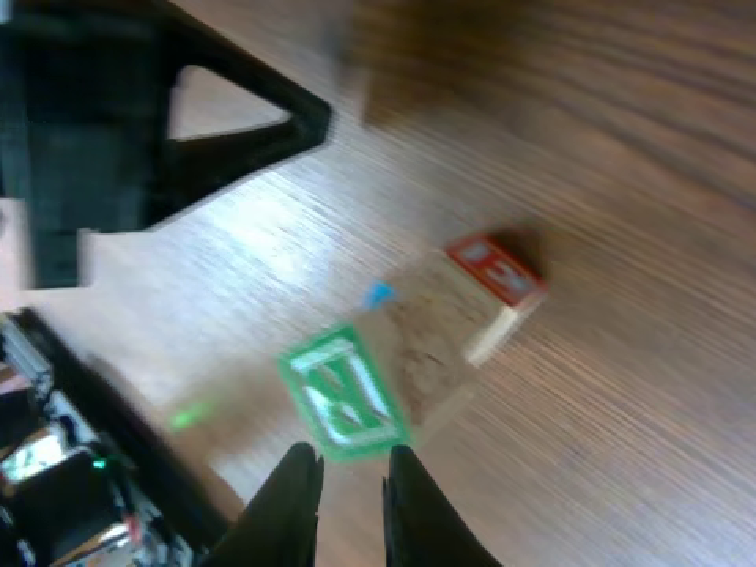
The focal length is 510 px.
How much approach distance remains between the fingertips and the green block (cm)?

1.9 centimeters

